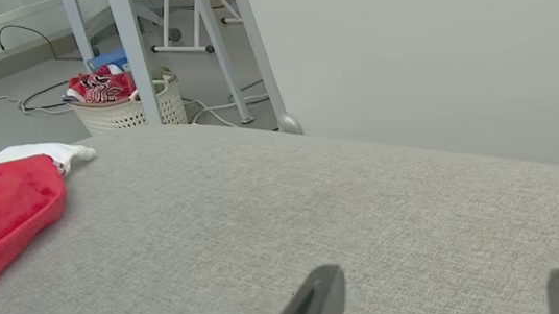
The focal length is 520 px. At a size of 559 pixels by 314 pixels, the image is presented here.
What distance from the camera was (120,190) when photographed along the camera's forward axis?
406 millimetres

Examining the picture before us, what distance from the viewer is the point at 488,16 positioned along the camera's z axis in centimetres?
49.4

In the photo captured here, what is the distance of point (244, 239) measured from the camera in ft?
0.946

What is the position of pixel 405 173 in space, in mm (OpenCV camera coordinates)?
(76, 9, 314)

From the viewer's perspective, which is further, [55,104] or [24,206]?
[55,104]

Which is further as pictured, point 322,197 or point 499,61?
point 499,61

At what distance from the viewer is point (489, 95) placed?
53.3 centimetres

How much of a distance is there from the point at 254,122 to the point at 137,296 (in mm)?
1316

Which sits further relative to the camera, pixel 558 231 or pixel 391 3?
pixel 391 3

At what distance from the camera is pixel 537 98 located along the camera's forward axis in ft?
1.612

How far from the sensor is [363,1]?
0.602m

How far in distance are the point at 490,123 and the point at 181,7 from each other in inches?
98.57

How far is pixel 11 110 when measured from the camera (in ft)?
7.895

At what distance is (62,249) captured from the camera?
1.127 feet

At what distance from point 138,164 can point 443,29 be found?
1.068ft

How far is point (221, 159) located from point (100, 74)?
1316mm

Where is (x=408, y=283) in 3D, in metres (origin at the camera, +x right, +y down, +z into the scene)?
(0.054, 0.054, 0.214)
